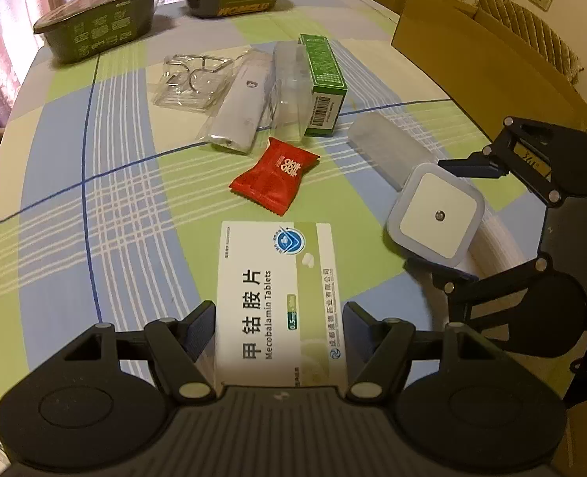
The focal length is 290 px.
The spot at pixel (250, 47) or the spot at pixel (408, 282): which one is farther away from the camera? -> spot at pixel (250, 47)
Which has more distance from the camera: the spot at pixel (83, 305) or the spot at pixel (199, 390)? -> spot at pixel (83, 305)
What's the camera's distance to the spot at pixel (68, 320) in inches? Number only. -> 6.0
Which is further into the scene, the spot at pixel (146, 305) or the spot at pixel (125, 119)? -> spot at pixel (125, 119)
